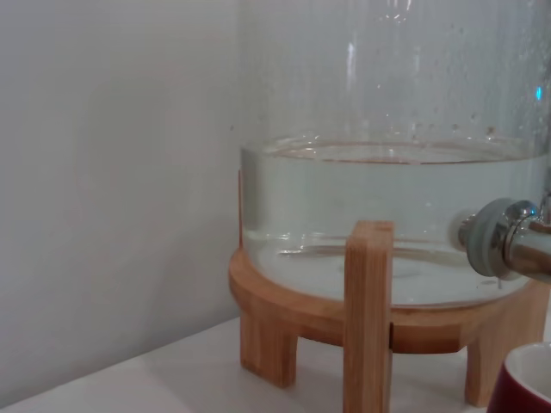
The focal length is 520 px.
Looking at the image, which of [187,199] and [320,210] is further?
[187,199]

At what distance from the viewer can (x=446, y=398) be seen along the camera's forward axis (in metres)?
0.33

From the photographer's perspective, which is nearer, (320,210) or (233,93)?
(320,210)

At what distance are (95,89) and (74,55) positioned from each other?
0.074 ft

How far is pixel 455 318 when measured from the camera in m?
0.21

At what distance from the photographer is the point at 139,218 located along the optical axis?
366 mm

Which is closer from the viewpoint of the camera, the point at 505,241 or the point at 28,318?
the point at 505,241

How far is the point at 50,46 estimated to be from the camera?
30.5 centimetres

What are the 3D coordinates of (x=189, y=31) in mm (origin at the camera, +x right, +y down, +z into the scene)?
(-54, -120, 356)

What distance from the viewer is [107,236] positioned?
1.161 ft

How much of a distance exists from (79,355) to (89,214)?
0.327ft

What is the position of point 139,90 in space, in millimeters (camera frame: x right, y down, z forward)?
(-85, -77, 344)

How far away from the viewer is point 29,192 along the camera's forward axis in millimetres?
317

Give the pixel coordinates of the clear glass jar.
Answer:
[387,216]

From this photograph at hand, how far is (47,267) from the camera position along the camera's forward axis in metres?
0.33

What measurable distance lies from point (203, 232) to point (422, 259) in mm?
209

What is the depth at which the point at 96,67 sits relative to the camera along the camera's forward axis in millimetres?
324

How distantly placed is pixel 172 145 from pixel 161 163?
15 millimetres
